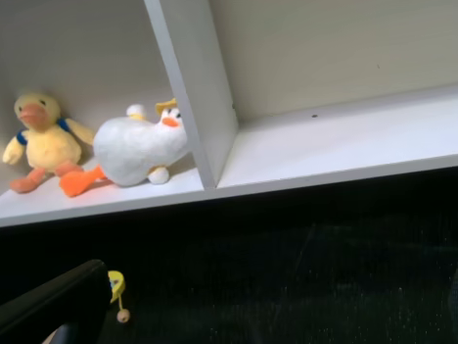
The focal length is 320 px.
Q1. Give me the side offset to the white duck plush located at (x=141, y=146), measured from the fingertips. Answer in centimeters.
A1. Probably 13.3cm left.

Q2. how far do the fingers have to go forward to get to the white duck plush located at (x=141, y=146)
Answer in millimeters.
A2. 239mm ahead.

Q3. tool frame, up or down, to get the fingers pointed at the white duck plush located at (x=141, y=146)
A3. It's down in the gripper's frame.

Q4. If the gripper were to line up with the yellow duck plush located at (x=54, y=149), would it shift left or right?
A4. Confirmed: left.

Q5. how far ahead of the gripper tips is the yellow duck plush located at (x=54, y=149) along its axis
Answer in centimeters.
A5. Estimated 31.7cm.

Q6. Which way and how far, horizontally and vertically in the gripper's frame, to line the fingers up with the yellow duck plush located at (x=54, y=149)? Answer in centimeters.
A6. You'd move 28.8cm left and 10.2cm down.

